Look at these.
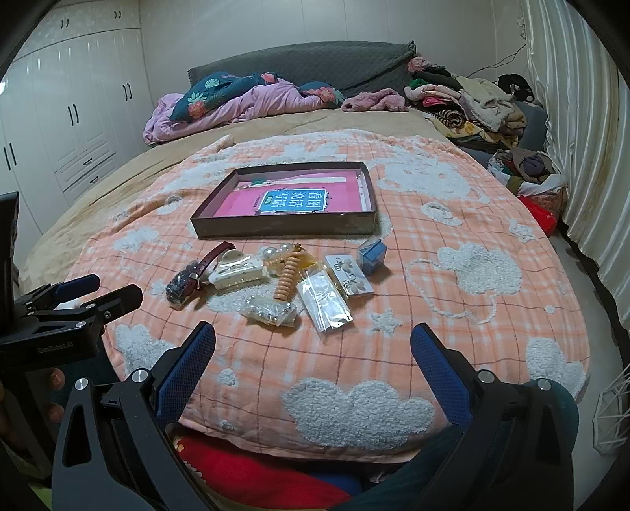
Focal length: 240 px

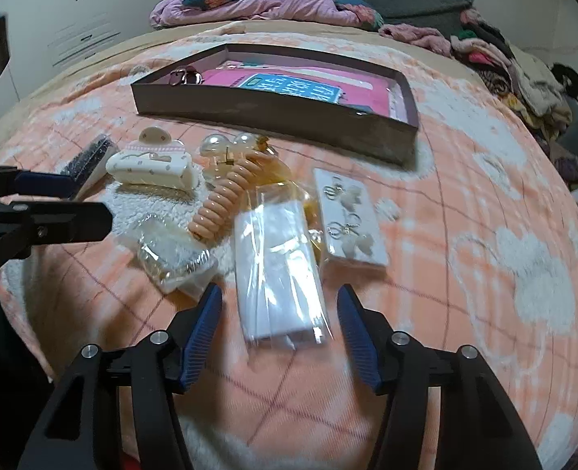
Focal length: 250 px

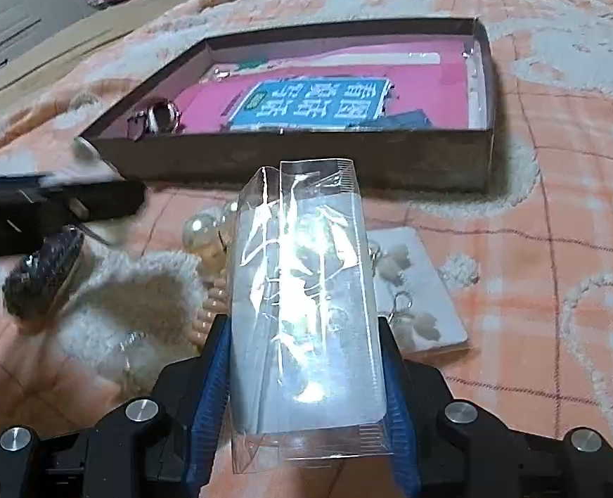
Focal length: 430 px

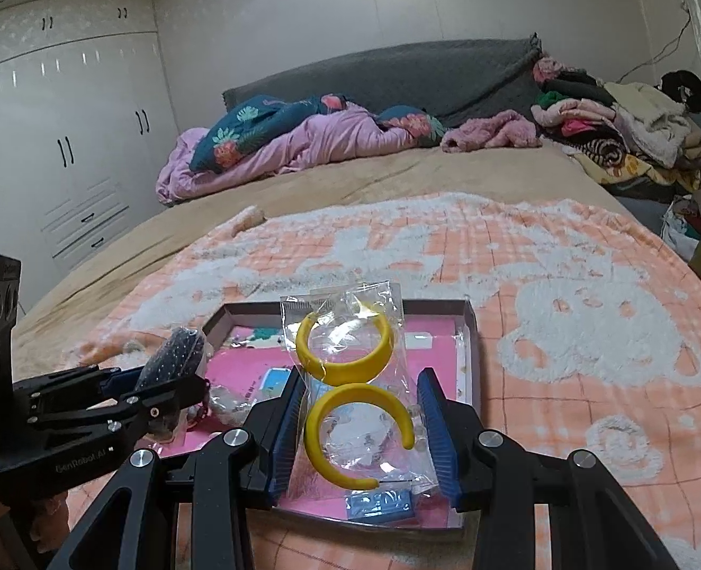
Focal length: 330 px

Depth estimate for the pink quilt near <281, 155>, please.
141.4 centimeters
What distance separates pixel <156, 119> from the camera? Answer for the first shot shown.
132.7 centimeters
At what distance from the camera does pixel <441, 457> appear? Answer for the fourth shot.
7.5 centimeters
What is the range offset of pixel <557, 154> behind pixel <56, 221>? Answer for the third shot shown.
9.6 centimeters
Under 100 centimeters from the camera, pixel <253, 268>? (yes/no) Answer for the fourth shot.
yes
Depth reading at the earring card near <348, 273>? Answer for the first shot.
28.3 centimeters
